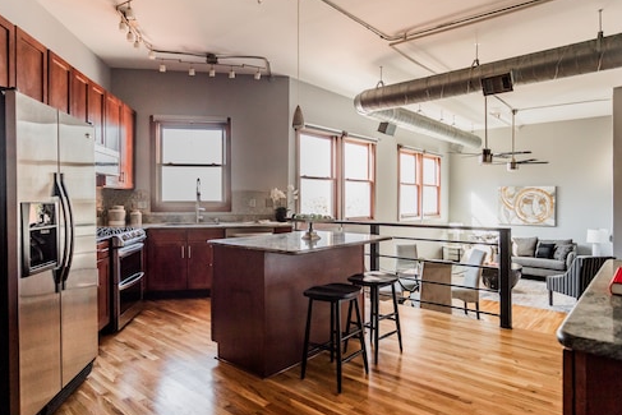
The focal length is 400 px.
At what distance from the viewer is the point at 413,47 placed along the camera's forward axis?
4.64 metres

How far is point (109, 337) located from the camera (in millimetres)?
3671

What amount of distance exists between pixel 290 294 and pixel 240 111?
11.3 ft

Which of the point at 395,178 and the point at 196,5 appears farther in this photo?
the point at 395,178

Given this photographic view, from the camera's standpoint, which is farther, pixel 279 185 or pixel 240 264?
pixel 279 185

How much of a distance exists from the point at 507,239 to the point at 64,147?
365 cm

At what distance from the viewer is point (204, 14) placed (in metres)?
3.91

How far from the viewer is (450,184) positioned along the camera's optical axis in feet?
34.4

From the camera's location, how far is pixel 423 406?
2.32m

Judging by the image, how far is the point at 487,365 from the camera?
9.39 feet

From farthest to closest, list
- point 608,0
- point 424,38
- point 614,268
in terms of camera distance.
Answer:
1. point 424,38
2. point 608,0
3. point 614,268

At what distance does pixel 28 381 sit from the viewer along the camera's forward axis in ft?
6.98

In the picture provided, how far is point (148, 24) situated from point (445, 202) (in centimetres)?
823

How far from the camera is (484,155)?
633 cm

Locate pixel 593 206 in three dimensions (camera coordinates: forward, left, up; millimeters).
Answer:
(8229, -6045, 26)

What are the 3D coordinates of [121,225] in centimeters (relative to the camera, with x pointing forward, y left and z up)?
(509, 236, -23)

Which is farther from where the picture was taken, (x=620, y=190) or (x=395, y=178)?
(x=395, y=178)

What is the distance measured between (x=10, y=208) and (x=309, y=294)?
1.76 m

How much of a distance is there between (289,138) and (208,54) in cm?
154

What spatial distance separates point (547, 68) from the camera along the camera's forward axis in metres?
3.90

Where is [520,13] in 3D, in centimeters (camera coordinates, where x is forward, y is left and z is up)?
(374, -201, 185)

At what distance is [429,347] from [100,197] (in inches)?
169

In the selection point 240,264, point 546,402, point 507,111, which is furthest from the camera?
point 507,111
